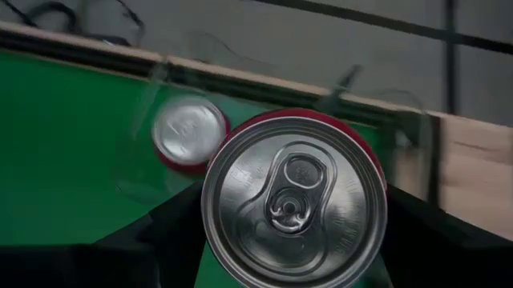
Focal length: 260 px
Prompt: Find the distance between the red can near (292, 199) and the camera. (in centimeters) Format: JSON
Response: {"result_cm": 8.4}

